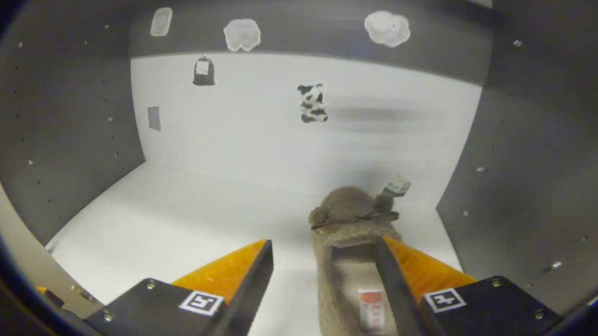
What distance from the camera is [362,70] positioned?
0.218 metres

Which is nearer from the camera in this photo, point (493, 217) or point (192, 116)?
point (493, 217)

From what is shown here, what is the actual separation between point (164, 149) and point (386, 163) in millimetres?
345

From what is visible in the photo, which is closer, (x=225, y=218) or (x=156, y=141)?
(x=225, y=218)

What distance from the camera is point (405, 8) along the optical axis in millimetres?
166

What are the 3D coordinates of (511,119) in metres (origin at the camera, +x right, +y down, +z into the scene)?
(0.201, -0.047, 0.145)

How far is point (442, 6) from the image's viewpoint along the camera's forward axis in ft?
0.495

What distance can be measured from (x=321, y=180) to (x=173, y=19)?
0.329 m

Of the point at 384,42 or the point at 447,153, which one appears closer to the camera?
the point at 384,42

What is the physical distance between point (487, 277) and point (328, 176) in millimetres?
241

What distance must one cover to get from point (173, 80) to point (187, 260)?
10.16 inches

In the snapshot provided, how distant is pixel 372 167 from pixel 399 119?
0.079m

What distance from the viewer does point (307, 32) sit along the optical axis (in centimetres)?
20.5

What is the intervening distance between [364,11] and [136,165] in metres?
0.440

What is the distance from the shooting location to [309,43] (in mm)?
212

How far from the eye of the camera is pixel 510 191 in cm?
14.3

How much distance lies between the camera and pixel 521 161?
13.0cm

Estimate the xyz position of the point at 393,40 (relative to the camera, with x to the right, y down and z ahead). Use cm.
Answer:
(9.6, -15.1, 19.1)

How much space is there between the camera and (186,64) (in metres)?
0.248

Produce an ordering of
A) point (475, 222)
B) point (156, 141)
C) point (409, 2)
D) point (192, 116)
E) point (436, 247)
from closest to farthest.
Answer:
1. point (409, 2)
2. point (475, 222)
3. point (436, 247)
4. point (192, 116)
5. point (156, 141)

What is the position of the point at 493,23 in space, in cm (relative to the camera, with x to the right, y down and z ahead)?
(22.1, -18.5, 13.9)

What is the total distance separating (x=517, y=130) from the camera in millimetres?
135

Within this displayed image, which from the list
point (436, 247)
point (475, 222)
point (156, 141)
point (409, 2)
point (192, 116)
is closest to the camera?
point (409, 2)
